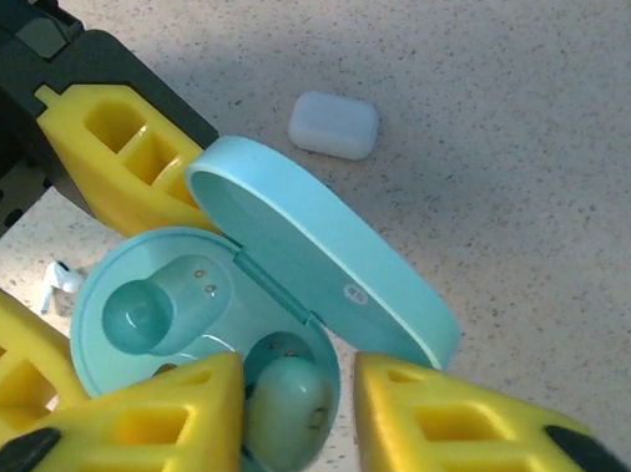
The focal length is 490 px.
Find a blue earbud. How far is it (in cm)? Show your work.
Pixel: (289, 421)
Opposite edges: (248, 403), (328, 430)
Apparent size = √((328 - 248)² + (430 - 403)²) = 84 px
True size ≈ 1.5 cm
Depth = focal length × true size / apparent size = 490 × 1.5 / 84 = 8.8 cm
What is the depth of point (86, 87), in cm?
10.4
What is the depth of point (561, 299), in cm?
30.3
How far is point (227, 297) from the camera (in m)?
0.098
